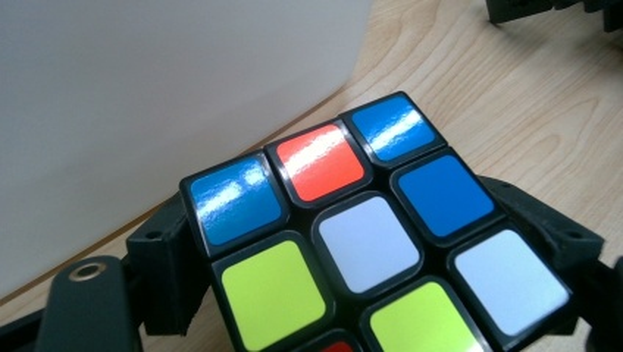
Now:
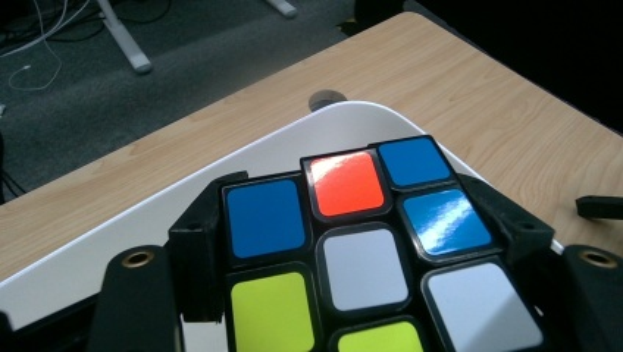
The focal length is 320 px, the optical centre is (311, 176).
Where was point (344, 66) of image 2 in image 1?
out of view
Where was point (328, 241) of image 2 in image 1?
moved
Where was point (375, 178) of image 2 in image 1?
moved
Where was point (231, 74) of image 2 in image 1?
out of view
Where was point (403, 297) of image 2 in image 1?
moved
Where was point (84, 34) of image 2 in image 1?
out of view
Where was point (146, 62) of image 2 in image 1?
out of view
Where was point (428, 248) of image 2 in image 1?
moved
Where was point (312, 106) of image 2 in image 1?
out of view
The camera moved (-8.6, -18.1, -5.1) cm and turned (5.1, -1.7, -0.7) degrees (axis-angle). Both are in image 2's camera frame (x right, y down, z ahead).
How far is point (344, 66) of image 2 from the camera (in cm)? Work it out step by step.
Match in image 1: out of view, so can't triangulate
Estimated depth ~ 43.6 cm
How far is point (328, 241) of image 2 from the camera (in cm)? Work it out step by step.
Match in image 1: it moved, so can't triangulate
Estimated depth ~ 7.2 cm
